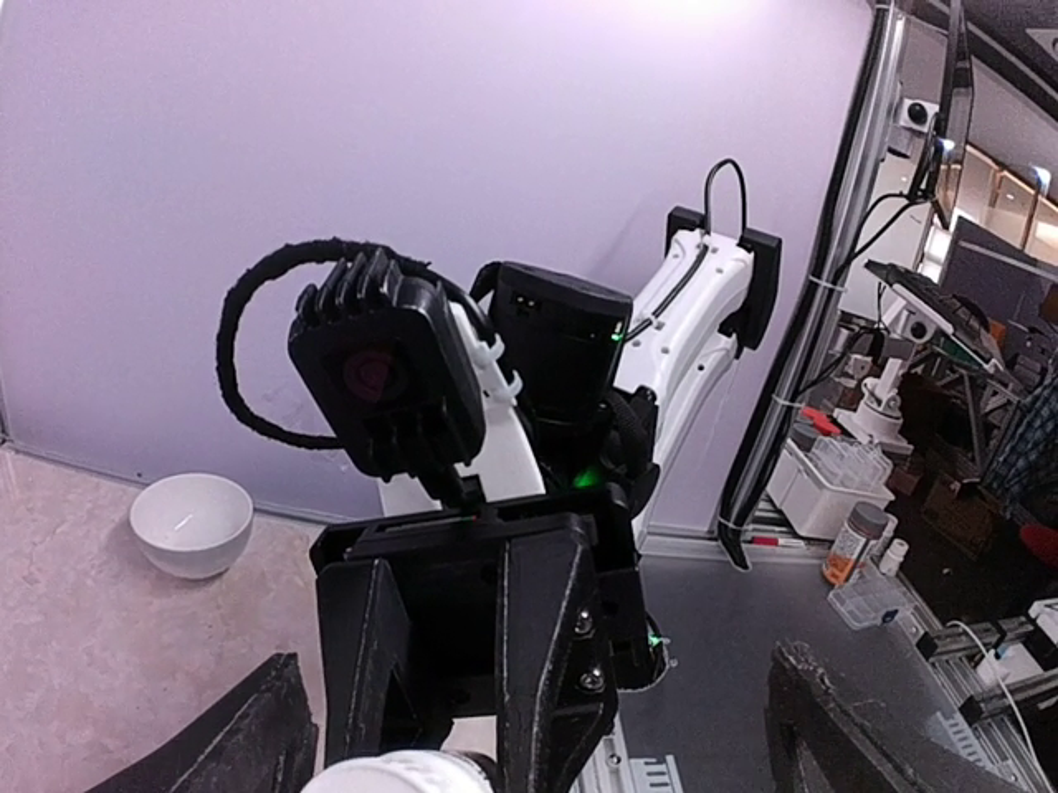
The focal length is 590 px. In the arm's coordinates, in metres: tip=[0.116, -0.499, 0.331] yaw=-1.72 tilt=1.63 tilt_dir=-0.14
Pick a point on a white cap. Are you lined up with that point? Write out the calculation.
White cap: at (402, 772)
Going straight down, the gripper lands at: (520, 738)
Gap right in the picture ≈ -0.022 m
Gap up in the picture ≈ -0.018 m
Picture right, in the arm's axes = (cos(yaw), sin(yaw)) = (cos(-1.72), sin(-1.72)) = (-0.149, -0.989)
Picture up, in the arm's axes = (-sin(yaw), cos(yaw)) = (0.989, -0.149)
Move = gap right * picture right + gap up * picture up = -0.022 * (-0.149, -0.989) + (-0.018) * (0.989, -0.149) = (-0.015, 0.024) m
Target = tip + move = (0.116, -0.499) + (-0.015, 0.024) = (0.101, -0.475) m
Distance to move = sqrt((-0.015)^2 + 0.024^2) = 0.028 m
Lined up (within 0.02 m)? 0.028 >= 0.02, so no
